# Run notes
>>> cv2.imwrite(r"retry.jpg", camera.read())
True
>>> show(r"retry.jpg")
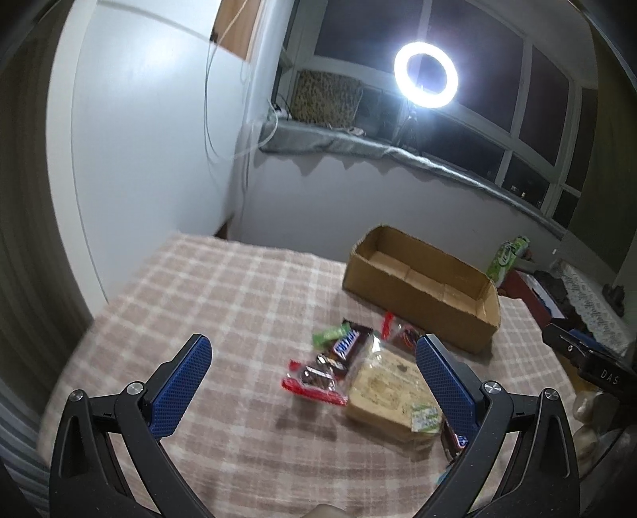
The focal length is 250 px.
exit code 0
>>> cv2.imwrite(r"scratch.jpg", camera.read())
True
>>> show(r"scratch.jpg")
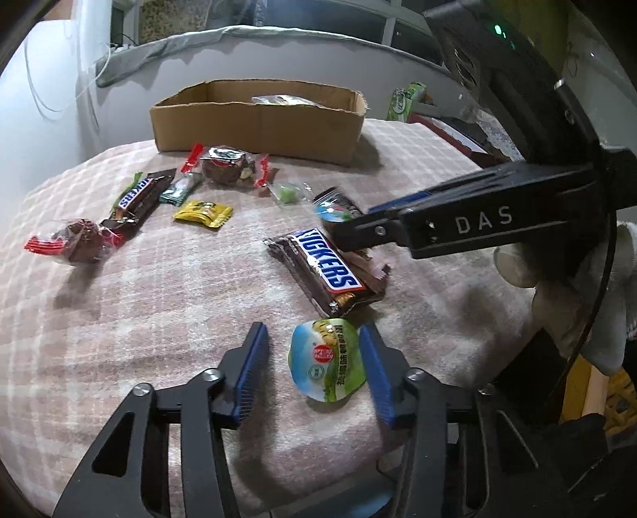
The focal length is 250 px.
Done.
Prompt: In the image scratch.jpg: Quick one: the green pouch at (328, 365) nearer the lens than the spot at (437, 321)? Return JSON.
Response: {"estimate": true}

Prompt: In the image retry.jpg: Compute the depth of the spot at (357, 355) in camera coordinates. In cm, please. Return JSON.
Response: {"estimate_cm": 26.6}

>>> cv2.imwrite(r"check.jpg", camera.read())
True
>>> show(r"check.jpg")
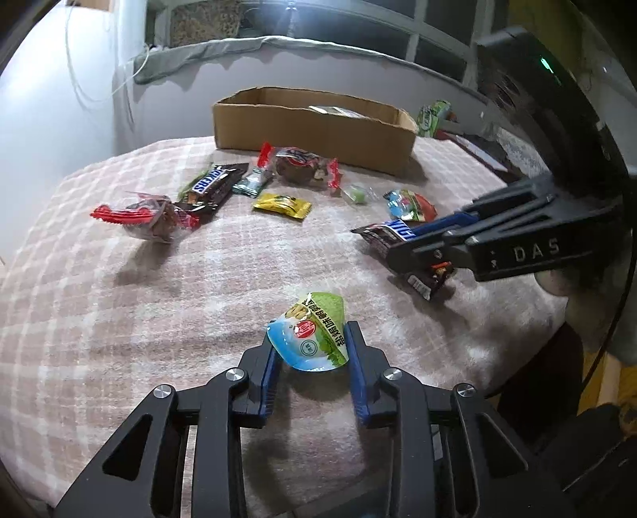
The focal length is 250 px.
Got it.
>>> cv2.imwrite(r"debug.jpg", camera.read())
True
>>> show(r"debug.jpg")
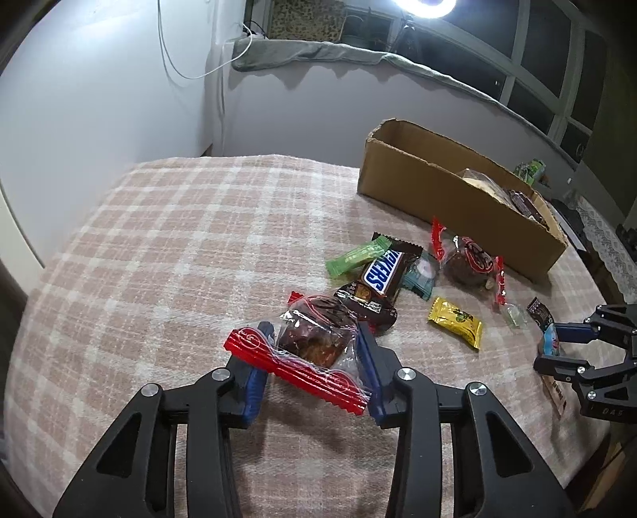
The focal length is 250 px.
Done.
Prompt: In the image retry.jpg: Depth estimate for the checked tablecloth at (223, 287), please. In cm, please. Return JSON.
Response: {"estimate_cm": 33.3}

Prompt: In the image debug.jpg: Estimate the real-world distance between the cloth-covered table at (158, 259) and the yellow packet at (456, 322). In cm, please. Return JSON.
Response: {"estimate_cm": 22.6}

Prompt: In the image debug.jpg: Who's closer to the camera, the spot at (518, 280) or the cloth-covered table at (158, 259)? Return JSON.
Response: {"estimate": "cloth-covered table at (158, 259)"}

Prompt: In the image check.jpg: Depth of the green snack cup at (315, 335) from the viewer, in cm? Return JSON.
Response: {"estimate_cm": 10.3}

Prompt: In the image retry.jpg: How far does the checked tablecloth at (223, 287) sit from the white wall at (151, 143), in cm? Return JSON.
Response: {"estimate_cm": 25.6}

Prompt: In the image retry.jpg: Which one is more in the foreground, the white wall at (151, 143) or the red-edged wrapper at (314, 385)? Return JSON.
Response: {"estimate": "red-edged wrapper"}

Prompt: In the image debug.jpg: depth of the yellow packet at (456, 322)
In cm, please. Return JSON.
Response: {"estimate_cm": 14.9}

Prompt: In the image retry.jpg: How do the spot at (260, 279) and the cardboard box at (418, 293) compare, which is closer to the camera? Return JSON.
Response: {"estimate": "cardboard box at (418, 293)"}

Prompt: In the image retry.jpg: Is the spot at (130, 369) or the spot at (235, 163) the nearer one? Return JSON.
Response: {"estimate": "spot at (130, 369)"}

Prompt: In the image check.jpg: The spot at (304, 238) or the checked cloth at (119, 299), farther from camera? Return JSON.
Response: {"estimate": "spot at (304, 238)"}

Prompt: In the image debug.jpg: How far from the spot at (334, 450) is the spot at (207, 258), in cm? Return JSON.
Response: {"estimate_cm": 15.2}

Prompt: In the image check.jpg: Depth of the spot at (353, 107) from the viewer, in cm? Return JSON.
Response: {"estimate_cm": 35.6}

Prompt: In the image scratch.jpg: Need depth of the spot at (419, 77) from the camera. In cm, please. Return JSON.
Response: {"estimate_cm": 72.6}

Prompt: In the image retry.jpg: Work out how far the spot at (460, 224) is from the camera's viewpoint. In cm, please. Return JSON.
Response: {"estimate_cm": 81.8}

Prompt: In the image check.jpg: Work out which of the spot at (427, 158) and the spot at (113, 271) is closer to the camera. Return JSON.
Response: {"estimate": "spot at (113, 271)"}

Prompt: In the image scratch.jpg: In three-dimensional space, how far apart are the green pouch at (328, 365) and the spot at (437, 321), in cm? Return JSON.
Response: {"estimate_cm": 8.6}

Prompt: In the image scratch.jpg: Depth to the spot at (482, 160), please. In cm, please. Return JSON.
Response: {"estimate_cm": 64.5}

